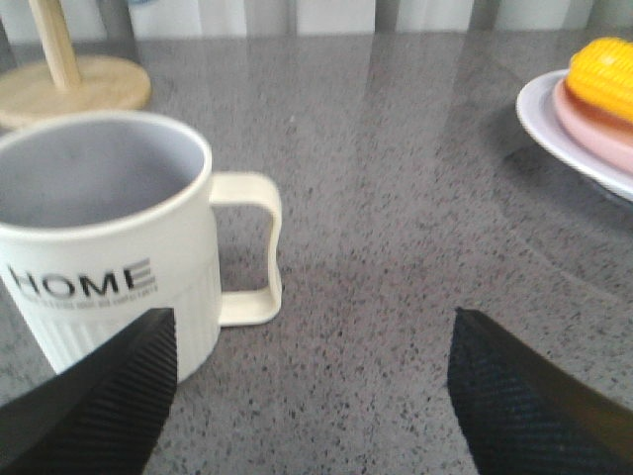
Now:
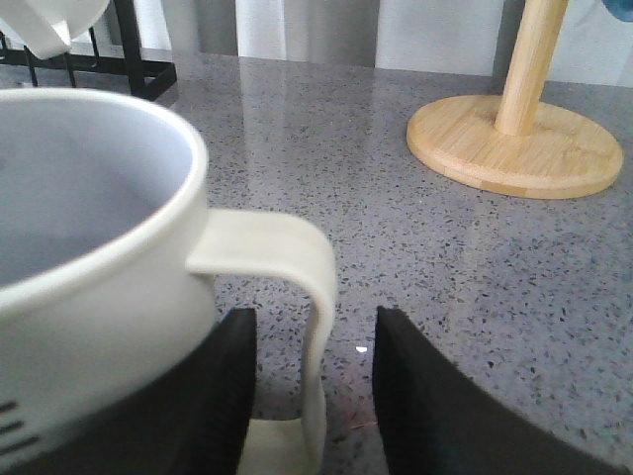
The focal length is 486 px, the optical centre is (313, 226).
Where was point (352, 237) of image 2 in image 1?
out of view
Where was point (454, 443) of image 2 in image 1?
on the gripper
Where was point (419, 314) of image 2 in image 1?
out of view
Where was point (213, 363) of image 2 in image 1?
on the gripper
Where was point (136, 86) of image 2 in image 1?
out of view
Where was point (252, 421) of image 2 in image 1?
on the gripper
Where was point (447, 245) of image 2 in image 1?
out of view
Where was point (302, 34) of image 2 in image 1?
out of view
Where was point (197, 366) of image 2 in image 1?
on the gripper
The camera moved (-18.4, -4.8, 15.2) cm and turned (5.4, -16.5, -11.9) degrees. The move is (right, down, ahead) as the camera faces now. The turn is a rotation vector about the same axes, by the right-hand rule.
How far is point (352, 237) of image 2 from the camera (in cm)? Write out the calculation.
Same point in image 1: out of view, so can't triangulate
Depth: about 23.8 cm
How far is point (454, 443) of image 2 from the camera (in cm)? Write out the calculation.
Same point in image 1: it moves with the camera, so can't triangulate
Depth: about 6.3 cm
